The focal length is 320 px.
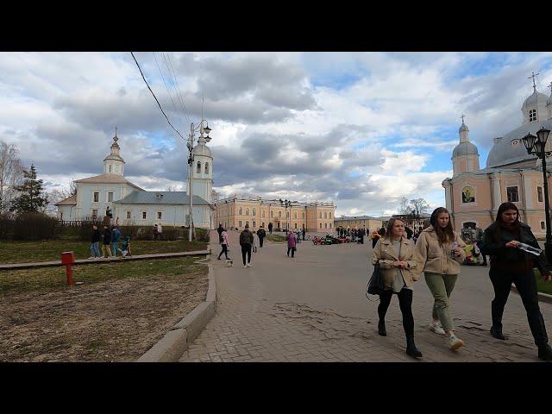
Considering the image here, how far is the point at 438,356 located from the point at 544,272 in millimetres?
1770

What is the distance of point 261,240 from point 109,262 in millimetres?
13871

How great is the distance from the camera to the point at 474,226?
42.7m

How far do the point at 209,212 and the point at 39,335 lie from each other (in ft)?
180

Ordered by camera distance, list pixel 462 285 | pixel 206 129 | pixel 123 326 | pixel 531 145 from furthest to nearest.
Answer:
pixel 206 129
pixel 531 145
pixel 462 285
pixel 123 326

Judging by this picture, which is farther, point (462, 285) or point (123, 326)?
point (462, 285)

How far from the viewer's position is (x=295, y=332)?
4738mm

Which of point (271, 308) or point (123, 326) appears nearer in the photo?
point (123, 326)

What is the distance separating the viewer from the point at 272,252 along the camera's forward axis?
23.0 meters

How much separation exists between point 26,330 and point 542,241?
44.0 metres

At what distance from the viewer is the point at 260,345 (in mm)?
4191

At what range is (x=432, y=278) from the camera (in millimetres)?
4109

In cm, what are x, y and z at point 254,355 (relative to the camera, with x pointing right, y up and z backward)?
(-27, -181, -382)

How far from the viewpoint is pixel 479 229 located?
15.1 metres

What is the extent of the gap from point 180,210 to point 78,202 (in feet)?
65.2

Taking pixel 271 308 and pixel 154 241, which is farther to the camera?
pixel 154 241

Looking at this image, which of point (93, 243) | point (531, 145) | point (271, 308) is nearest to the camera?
point (271, 308)

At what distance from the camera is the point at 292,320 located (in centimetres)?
545

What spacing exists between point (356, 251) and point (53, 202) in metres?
64.2

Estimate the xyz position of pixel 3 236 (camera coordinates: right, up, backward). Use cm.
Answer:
(-2251, -246, -2608)

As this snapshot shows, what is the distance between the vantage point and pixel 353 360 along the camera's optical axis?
369cm

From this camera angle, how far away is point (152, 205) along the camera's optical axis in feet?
192

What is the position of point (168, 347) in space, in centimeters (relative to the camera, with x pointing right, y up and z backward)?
(-123, -160, -360)
